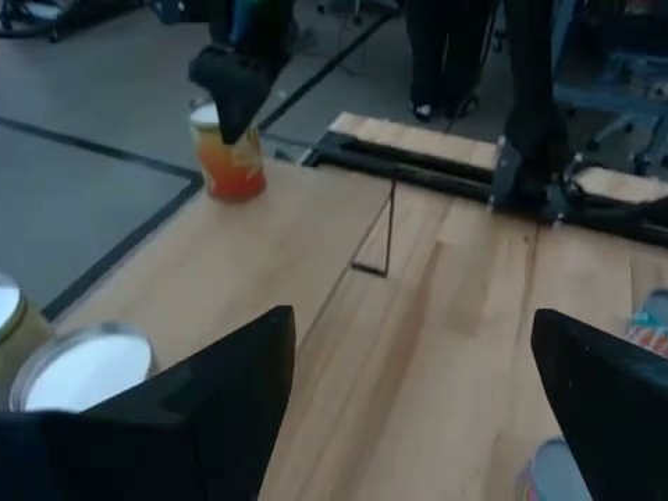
A robot reported the white-topped can @ <93, 362> as the more distant object compared with the orange can @ <230, 160>. Was that report accurate? Format: JSON
=> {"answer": "no"}
To reach the white-topped can @ <93, 362> from the image centre, should the gripper move away from or towards the image's left edge? Format: JSON
=> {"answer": "towards"}
To focus on the orange can @ <230, 160> instead of the white-topped can @ <93, 362>, should a photographer set the lens farther or nearer? Format: JSON
=> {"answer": "farther"}
To get the orange can @ <230, 160> out of the picture by the longest sideways route, do I slide it left or right? Format: JSON
=> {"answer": "right"}
